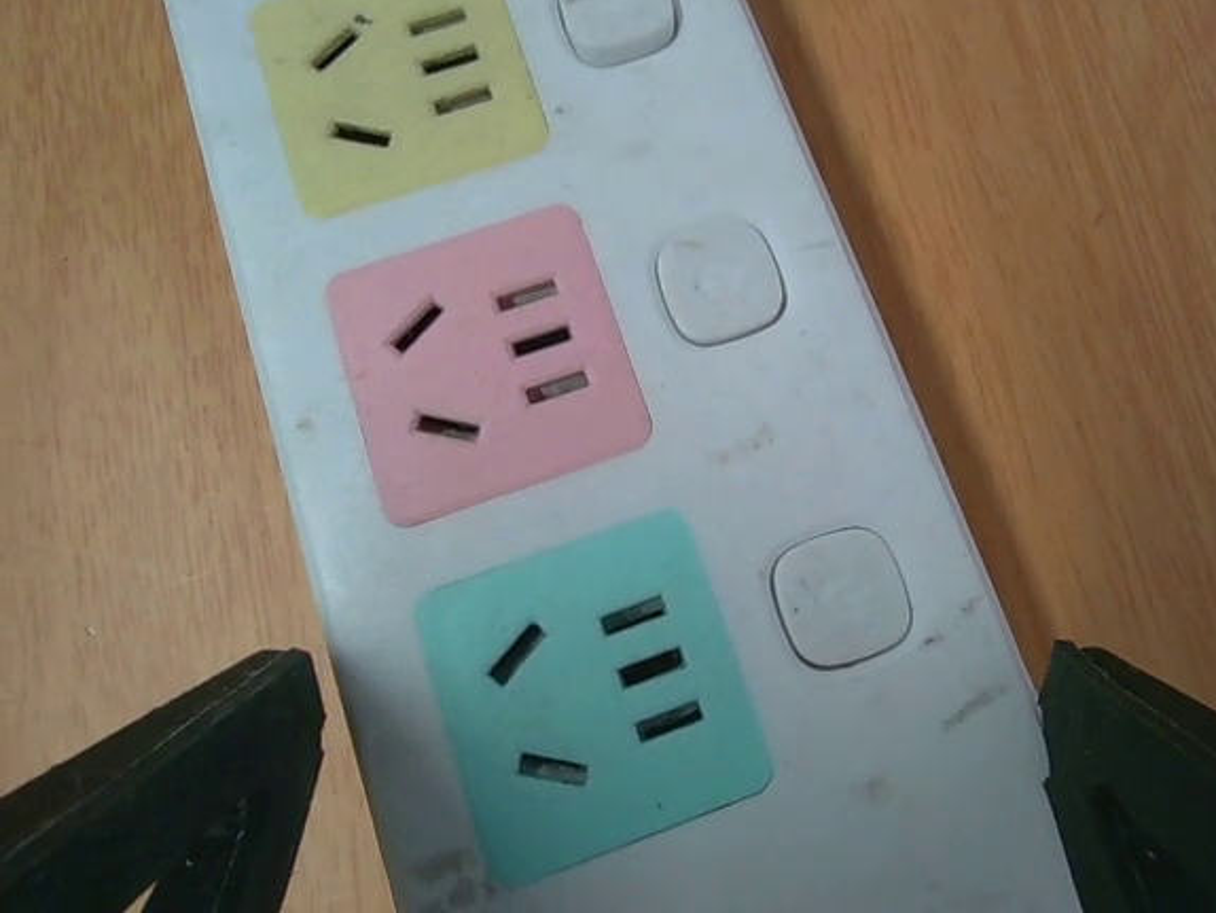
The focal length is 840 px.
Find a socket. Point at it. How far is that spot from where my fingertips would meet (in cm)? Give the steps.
Where the fingertips would meet: pixel (677, 694), depth ≈ 9.5 cm
Socket: pixel (600, 717), depth ≈ 9.5 cm
Forward = object depth − fingertip depth = 9.5 − 9.5 = 0.0 cm
Right of the fingertips ≈ -0.9 cm
Down from the fingertips ≈ 0.2 cm
Total distance = √(forward² + right² + down²) = √(0.0² + (-0.9)² + 0.2²) = 0.9 cm
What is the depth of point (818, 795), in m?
0.09
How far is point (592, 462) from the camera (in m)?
0.10
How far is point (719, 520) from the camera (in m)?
0.10
